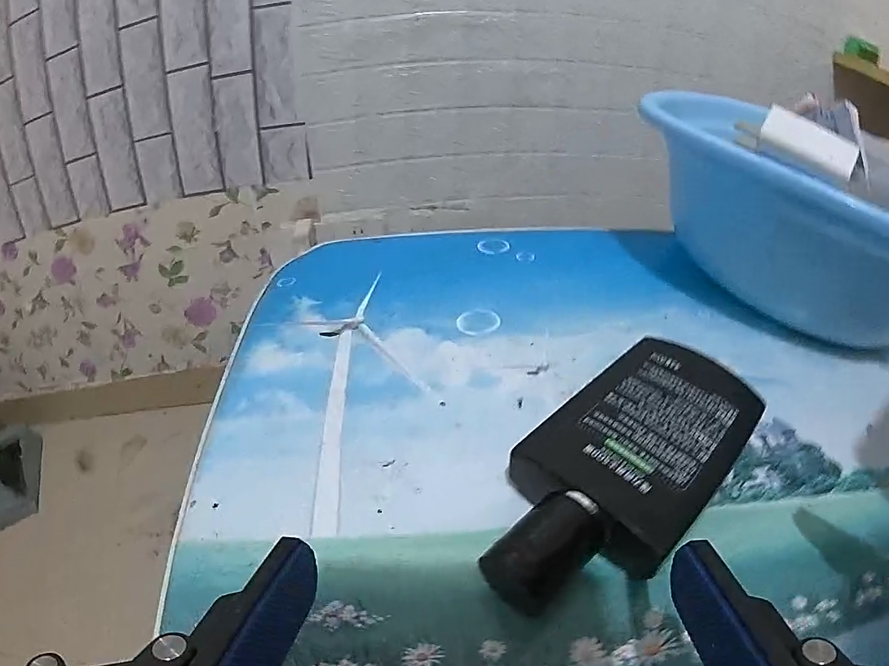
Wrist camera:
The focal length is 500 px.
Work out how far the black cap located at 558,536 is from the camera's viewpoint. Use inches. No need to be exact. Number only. 5
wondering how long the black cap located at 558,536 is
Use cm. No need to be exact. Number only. 4
